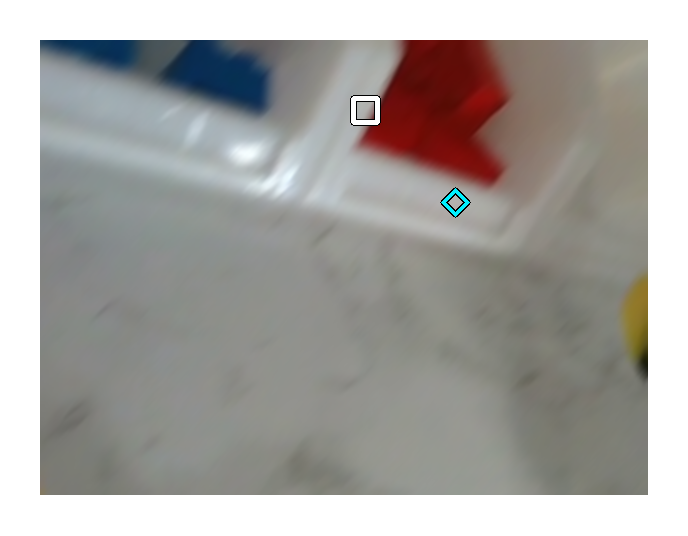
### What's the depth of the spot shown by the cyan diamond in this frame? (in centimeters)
The camera is 31.9 cm from the spot shown by the cyan diamond.

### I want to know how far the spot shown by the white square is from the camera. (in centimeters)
27.1 cm.

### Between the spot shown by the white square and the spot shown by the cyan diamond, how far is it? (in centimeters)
Around 6.8 cm.

